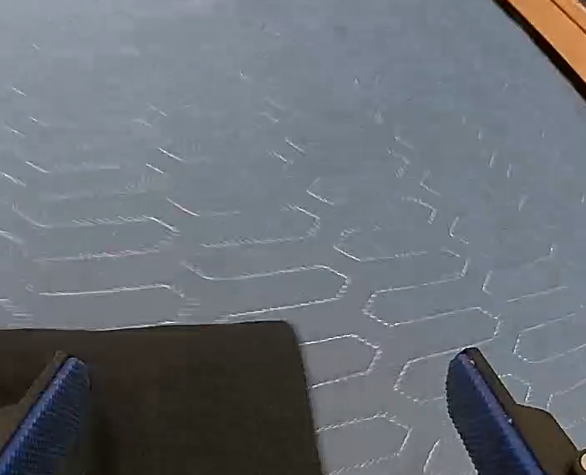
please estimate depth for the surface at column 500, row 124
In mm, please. Its depth is about 339 mm.
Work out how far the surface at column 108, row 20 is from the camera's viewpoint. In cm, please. The camera is 31.0 cm from the surface at column 108, row 20.
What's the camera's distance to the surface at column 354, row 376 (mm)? That's 196 mm.
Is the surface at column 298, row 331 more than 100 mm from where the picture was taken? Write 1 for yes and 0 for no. 1
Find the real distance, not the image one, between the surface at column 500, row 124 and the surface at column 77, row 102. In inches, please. roughly 10.8 in
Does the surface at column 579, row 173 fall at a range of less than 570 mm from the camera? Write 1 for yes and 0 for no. 1
